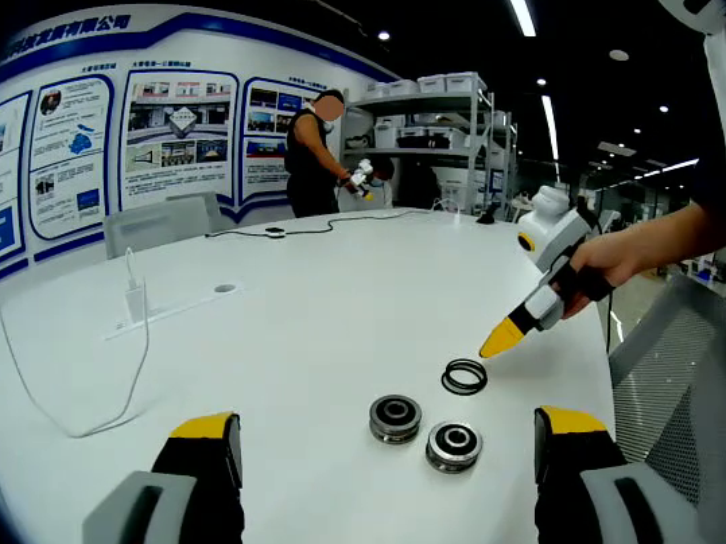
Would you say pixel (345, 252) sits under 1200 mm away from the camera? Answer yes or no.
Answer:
yes
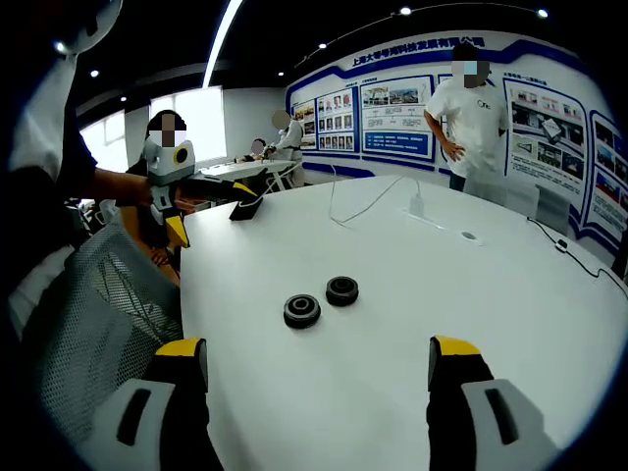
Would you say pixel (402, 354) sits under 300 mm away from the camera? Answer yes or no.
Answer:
yes
